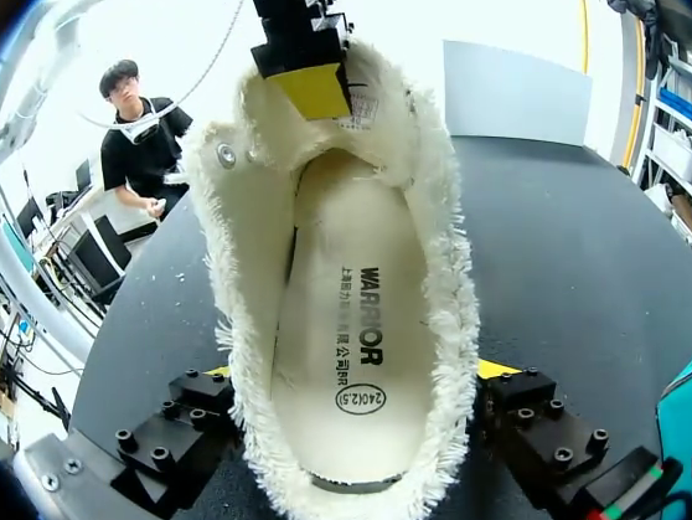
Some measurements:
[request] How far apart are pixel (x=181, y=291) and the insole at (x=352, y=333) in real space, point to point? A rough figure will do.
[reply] 15 cm
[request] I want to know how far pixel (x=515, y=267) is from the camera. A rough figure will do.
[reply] 14 cm
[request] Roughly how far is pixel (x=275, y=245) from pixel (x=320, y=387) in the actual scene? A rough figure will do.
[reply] 6 cm
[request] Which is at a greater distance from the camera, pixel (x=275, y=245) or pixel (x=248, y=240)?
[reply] pixel (x=275, y=245)
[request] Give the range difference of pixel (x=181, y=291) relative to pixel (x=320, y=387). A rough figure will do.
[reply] 8 cm
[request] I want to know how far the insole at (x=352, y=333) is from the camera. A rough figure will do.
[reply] 10 cm
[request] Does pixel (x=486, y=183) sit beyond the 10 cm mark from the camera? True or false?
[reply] true
